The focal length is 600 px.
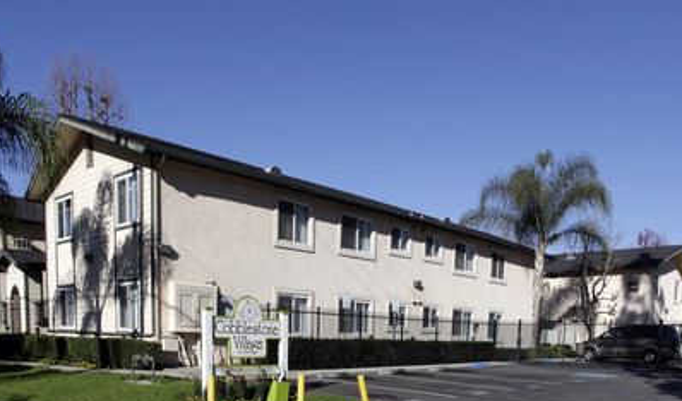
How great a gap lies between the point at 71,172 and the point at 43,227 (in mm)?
7837

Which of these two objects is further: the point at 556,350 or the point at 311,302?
the point at 556,350

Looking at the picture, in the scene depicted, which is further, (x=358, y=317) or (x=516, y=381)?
(x=358, y=317)

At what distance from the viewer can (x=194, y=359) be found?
17706 millimetres

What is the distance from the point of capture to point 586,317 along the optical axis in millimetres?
33717

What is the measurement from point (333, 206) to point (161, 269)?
759cm

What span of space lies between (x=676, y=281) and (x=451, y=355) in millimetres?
22719

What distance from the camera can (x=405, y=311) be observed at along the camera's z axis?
25715 millimetres

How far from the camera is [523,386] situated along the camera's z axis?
1647 cm

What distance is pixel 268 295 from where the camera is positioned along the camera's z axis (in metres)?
20.3

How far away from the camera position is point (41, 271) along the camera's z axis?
80.3 feet

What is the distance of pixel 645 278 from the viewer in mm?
35529

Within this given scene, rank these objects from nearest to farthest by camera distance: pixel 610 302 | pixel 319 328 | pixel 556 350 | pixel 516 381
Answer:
pixel 516 381 → pixel 319 328 → pixel 556 350 → pixel 610 302

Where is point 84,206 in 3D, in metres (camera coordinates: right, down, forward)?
(-8.69, 0.23, 20.65)

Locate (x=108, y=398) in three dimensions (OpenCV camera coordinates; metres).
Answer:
(-4.36, 3.73, 11.25)

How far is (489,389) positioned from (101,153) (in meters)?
14.1

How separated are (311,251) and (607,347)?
16824 millimetres

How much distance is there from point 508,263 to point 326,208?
14.3 meters

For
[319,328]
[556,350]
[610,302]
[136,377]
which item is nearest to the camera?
[136,377]

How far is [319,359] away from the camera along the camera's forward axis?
726 inches

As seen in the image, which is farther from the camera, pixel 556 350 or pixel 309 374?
pixel 556 350

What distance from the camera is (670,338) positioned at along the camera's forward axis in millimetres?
26682

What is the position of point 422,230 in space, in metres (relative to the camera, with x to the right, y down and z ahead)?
(3.68, 1.38, 27.12)
